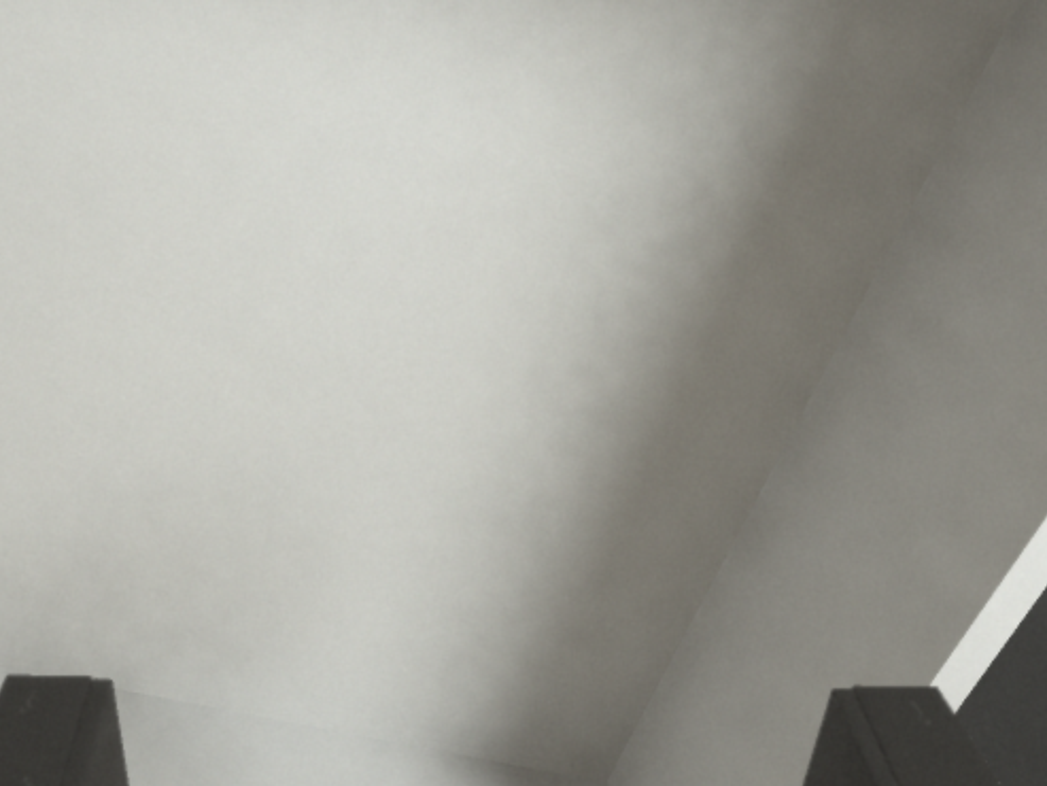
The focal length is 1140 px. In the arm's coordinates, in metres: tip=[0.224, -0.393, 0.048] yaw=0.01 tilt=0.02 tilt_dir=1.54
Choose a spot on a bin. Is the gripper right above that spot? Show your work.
Bin: pixel (359, 357)
Where the gripper would land: (432, 313)
Error right in the picture ≈ -0.013 m
Error up in the picture ≈ -0.009 m
Picture right, in the arm's axes = (cos(yaw), sin(yaw)) = (cos(0.01), sin(0.01)) = (1.000, 0.010)
Picture up, in the arm's axes = (-sin(yaw), cos(yaw)) = (-0.010, 1.000)
Move = error right × picture right + error up × picture up = -0.013 × (1.000, 0.010) + (-0.009) × (-0.010, 1.000) = (-0.013, -0.009) m
New position = tip + move = (0.224, -0.393) + (-0.013, -0.009) = (0.211, -0.402) m
Distance to move = √((-0.013)² + (-0.009)²) = 0.016 m
Lined up (within 0.02 m)? 0.016 < 0.02, so yes
